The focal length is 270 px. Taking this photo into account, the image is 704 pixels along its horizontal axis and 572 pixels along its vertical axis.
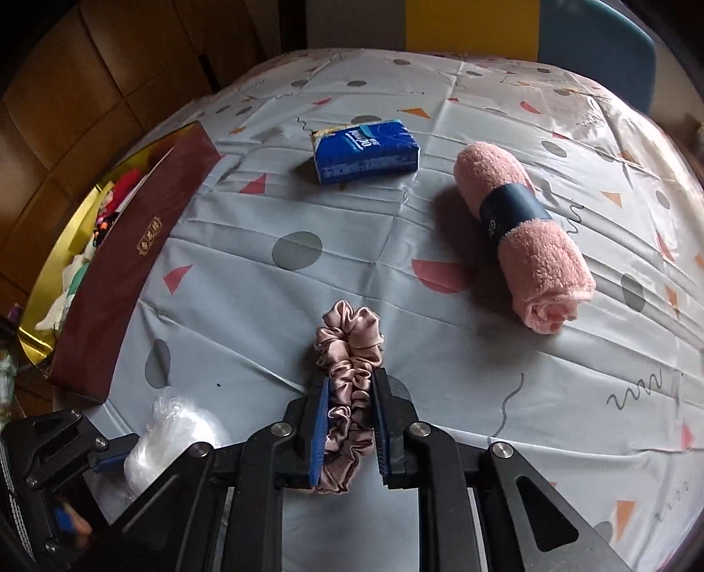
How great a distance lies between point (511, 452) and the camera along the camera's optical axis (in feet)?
0.206

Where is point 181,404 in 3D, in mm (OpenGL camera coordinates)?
(-90, -52, -119)

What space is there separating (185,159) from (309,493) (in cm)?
27.4

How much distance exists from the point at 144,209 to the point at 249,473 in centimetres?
20.7

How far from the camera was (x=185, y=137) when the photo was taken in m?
0.181

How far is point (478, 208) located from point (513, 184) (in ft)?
0.088

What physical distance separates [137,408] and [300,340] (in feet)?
0.398

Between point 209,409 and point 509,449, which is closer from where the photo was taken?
point 509,449

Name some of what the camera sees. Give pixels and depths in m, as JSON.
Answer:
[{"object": "maroon box", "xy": [132, 273], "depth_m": 0.157}, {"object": "pink scrunchie", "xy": [350, 374], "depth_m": 0.112}]

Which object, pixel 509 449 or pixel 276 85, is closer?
pixel 509 449

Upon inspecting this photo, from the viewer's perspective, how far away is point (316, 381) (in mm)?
108

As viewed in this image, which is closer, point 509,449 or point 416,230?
point 509,449

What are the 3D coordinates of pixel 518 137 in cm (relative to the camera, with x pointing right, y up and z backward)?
(17.1, 17.2, -19.5)

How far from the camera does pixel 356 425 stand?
105 millimetres

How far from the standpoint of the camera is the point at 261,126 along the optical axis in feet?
0.849

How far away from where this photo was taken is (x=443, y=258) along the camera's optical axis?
0.146 metres

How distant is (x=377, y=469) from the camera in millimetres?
103

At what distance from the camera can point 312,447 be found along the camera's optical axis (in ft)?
0.237
